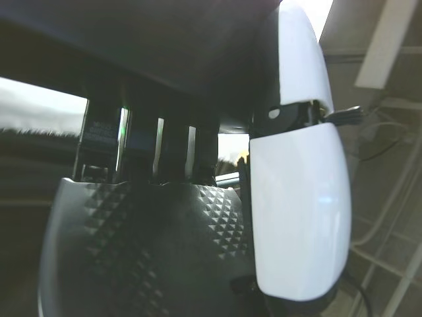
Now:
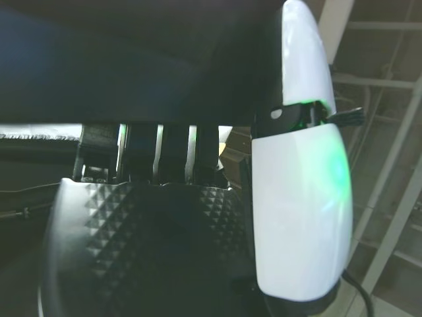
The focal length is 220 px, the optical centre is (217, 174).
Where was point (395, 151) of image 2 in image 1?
out of view
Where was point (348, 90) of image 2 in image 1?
[401, 115]
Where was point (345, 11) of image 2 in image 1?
[396, 37]
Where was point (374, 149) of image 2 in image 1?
out of view
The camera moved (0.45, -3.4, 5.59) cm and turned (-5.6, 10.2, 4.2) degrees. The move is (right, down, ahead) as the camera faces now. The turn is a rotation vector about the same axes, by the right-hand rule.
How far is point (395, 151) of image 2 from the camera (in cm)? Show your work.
Same point in image 1: out of view, so can't triangulate
Depth by eye ≈ 158.6 cm
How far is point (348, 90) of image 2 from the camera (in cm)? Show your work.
Same point in image 1: (401, 115)
Lens distortion: too large to triangulate
Depth by eye ≈ 177.4 cm
